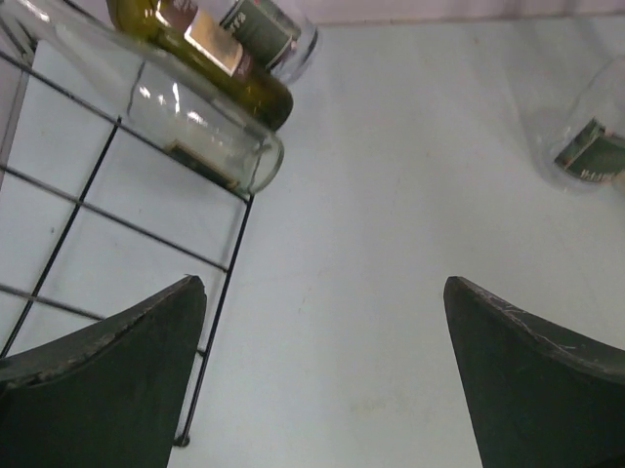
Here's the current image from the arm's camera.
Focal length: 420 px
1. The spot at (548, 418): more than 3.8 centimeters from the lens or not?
Yes
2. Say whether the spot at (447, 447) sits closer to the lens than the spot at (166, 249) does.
Yes
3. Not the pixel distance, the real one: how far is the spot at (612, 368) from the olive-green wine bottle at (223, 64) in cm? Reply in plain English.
I'd say 44.8 centimeters.
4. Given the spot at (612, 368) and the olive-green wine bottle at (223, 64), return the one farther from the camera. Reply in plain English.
The olive-green wine bottle at (223, 64).
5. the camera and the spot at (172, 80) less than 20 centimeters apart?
No
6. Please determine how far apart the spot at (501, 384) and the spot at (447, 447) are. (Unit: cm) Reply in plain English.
It's about 34.5 centimeters.
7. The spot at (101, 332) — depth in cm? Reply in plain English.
About 9.6 centimeters.
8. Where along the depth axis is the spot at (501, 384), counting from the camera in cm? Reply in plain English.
Its depth is about 9.9 centimeters.
